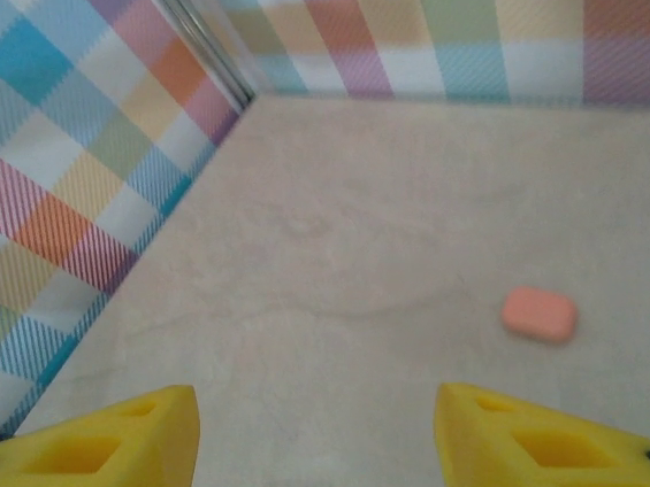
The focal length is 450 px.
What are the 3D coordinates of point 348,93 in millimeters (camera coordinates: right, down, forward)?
(38, -252, 757)

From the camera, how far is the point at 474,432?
72 millimetres

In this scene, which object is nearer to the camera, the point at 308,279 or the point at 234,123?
the point at 308,279

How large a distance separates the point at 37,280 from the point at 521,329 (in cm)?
68.0

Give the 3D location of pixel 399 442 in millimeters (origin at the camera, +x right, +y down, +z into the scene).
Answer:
(70, 187, 427)

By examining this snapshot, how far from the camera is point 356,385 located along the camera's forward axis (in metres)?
0.47

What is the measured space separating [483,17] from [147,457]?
1.912 feet

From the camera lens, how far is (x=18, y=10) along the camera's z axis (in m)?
0.59

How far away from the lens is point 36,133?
636mm

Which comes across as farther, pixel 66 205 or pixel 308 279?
pixel 66 205

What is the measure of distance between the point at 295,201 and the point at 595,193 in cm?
37.4

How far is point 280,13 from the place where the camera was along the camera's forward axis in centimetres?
67.5

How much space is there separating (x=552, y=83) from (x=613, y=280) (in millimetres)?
262

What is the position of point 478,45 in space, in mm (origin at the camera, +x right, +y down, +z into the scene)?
(189, -245, 559)

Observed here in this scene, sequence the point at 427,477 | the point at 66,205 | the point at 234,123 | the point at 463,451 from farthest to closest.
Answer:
the point at 234,123
the point at 66,205
the point at 427,477
the point at 463,451

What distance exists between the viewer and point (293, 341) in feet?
1.75

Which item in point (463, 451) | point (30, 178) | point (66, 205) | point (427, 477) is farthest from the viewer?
point (66, 205)

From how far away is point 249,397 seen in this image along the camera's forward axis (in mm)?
519

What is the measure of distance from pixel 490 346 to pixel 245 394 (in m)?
0.28

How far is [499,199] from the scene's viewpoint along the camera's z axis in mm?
520

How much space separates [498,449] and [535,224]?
18.42 inches

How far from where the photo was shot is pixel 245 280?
24.36 inches

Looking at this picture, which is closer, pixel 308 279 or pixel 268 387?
pixel 268 387
